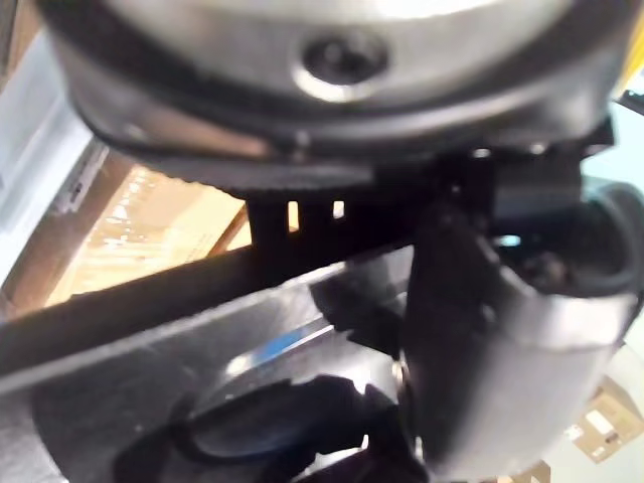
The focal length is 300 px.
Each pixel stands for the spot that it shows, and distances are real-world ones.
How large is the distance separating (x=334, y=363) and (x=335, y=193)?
0.047 m

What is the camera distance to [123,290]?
67 mm

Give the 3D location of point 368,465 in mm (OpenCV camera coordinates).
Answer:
(10, 61, 89)

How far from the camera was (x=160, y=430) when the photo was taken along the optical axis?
0.235 feet

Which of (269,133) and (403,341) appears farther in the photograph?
(403,341)

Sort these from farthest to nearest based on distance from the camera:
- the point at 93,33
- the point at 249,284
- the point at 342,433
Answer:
the point at 342,433
the point at 249,284
the point at 93,33

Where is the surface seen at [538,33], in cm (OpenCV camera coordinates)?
(3.0, -3.3, 4.4)

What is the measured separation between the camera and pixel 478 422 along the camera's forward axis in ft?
0.197

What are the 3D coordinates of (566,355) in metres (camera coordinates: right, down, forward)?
(0.036, 0.015, 0.047)

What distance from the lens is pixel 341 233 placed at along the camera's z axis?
0.080 metres

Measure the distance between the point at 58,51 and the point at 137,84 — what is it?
12mm

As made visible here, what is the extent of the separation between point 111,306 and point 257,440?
5.1 cm

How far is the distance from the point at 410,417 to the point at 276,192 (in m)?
0.063

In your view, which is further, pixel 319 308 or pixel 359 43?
pixel 319 308

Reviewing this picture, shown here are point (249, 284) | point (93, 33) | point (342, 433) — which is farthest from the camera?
point (342, 433)

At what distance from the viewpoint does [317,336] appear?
0.260ft

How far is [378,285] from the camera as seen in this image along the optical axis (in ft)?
0.259

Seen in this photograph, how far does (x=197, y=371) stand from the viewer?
69 mm

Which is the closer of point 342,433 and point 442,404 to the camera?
point 442,404

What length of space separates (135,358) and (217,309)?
0.019 meters

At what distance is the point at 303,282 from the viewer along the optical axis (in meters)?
0.070

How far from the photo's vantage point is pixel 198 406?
0.242 ft

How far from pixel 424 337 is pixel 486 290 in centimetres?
2.1
